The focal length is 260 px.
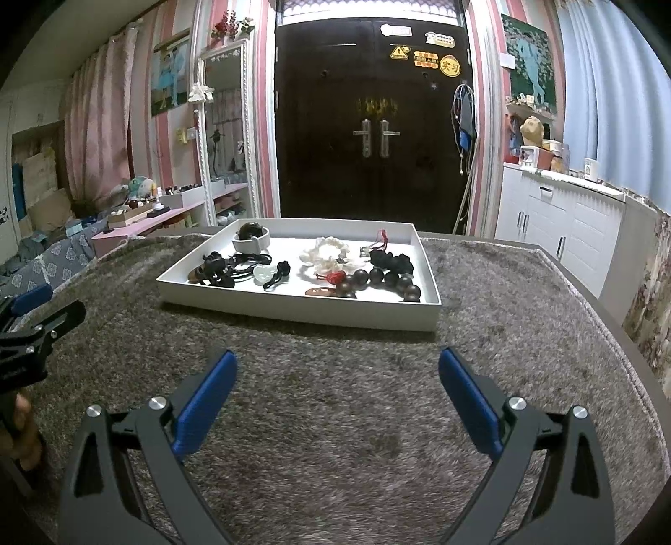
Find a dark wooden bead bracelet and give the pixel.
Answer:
(388, 279)

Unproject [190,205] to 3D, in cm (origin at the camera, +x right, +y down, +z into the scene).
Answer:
(-95.3, -46.1, 145.1)

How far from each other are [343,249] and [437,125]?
1.656m

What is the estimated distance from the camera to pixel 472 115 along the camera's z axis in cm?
136.1

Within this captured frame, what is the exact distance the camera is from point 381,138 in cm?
158.5

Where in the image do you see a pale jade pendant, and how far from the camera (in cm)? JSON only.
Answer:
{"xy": [263, 273], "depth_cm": 32.7}

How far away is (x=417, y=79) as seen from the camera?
1.332m

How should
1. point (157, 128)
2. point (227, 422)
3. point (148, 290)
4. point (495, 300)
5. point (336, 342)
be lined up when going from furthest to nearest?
point (157, 128), point (148, 290), point (495, 300), point (336, 342), point (227, 422)

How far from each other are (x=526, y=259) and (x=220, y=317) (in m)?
0.499

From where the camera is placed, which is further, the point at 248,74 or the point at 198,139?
the point at 198,139

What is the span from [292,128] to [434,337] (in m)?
1.841

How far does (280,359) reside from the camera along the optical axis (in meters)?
0.213

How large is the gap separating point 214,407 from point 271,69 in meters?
2.043

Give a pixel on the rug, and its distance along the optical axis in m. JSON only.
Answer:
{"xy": [336, 398], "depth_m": 0.176}

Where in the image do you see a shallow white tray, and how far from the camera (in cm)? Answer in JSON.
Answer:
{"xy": [302, 308], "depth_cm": 24.5}

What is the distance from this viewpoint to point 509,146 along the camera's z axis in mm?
1163

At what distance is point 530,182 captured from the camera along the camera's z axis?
3.206ft

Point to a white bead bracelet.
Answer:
(325, 255)

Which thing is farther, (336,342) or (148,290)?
(148,290)

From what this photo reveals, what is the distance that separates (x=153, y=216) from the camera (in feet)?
4.085

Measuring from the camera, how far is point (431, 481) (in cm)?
11.0

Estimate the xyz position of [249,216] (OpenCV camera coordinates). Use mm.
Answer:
(-842, -577, 2379)
